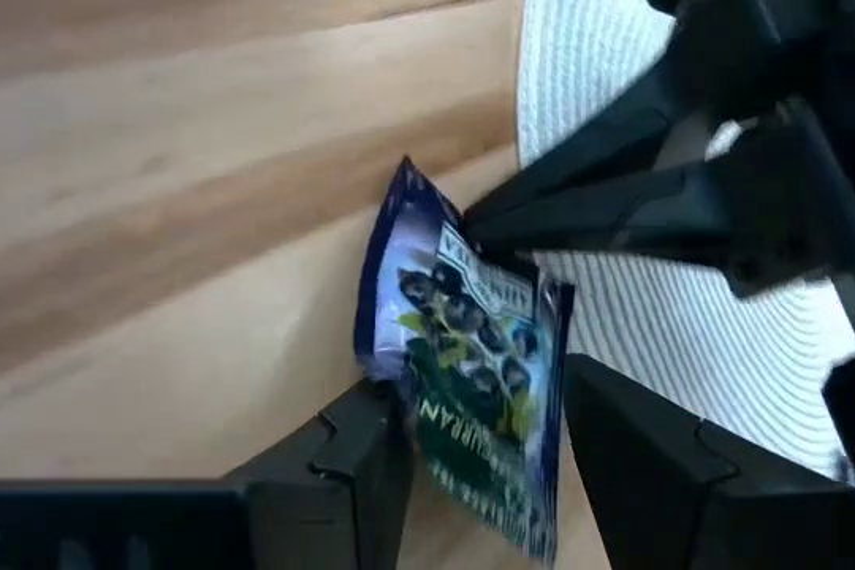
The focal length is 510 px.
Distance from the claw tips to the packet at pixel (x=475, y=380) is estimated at 8 mm.
